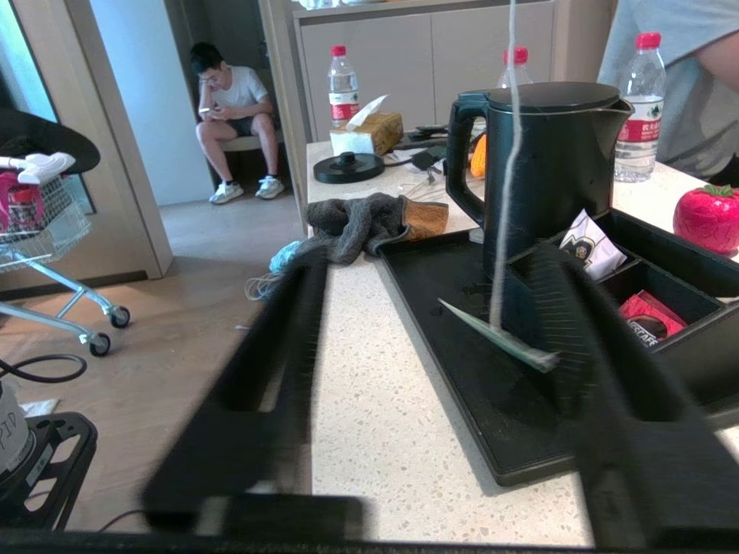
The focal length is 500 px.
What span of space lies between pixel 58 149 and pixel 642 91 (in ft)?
6.439

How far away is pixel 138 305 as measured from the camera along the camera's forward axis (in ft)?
7.986

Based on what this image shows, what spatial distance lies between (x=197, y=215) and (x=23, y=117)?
5.612 ft

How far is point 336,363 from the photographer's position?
456mm

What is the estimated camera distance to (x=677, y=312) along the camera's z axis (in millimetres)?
350

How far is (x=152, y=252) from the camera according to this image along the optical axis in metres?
2.549

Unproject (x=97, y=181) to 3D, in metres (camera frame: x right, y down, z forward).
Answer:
(-1.253, -0.442, 2.359)

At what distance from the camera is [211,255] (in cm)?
283.9

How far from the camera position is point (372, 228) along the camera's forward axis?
2.144 ft

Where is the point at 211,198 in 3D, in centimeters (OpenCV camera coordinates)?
(-113.9, -56.9, 367.3)

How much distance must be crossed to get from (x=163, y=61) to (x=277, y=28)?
59.01 inches

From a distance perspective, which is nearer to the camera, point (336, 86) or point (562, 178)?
point (562, 178)

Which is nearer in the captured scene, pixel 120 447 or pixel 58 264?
pixel 120 447

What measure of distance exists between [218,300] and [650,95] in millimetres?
2008

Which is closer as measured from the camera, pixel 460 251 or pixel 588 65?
pixel 460 251

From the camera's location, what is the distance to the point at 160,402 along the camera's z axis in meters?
1.752

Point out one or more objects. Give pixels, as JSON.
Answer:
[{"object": "paper tag", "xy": [499, 338]}]

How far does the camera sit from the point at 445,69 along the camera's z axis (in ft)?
6.778
